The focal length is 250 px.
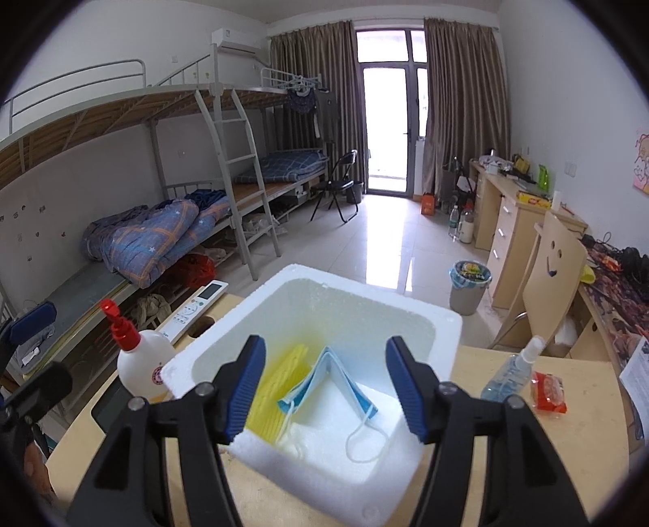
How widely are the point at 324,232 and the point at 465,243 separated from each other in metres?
1.441

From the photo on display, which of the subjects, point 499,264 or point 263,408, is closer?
point 263,408

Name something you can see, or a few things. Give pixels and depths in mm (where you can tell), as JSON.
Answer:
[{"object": "spray bottle", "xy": [511, 373], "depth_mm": 206}, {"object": "bottle label", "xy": [157, 375], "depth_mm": 203}, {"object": "folded blue face mask", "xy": [336, 377], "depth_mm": 265}, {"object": "yellow sponge", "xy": [279, 384], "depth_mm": 231}, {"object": "wooden table", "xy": [568, 438]}, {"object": "white foam box", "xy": [422, 324], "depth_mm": 184}]

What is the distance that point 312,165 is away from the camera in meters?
2.926

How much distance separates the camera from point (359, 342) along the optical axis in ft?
0.758

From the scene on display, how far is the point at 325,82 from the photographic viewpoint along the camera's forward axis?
8.662 feet

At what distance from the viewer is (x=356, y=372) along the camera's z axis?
0.850 ft

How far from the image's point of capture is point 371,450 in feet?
0.680

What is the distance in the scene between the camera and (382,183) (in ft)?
11.224

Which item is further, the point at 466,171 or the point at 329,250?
the point at 466,171

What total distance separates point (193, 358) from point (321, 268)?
5.827 feet

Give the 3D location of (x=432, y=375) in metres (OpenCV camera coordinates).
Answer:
(0.042, 0.039, 0.084)

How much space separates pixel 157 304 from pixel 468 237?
2716 mm

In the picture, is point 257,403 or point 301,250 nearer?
point 257,403

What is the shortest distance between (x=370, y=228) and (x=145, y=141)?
2.467 metres

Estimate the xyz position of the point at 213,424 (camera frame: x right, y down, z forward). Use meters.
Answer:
(-0.035, 0.047, 0.062)

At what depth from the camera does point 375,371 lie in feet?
0.795

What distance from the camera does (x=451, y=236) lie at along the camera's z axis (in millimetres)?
2309
